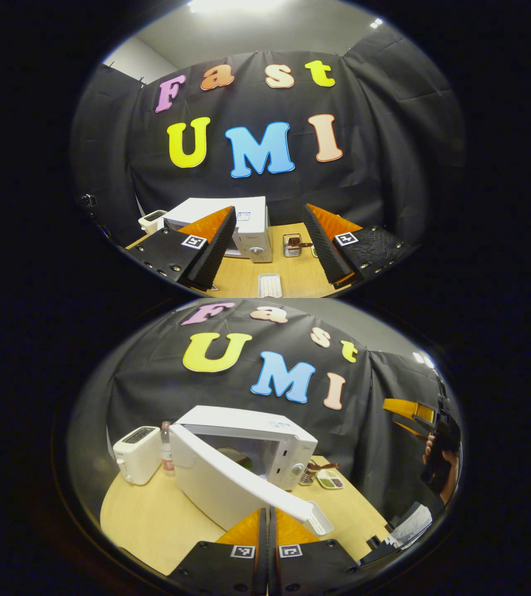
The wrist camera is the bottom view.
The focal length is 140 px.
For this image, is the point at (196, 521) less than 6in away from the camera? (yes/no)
no
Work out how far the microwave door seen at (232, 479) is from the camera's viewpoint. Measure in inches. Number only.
6.6
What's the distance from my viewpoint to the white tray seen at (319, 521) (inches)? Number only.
14.9
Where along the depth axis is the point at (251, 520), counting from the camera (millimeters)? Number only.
109
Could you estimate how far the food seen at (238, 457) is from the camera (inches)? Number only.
21.5
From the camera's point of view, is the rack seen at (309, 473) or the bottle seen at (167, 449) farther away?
rack
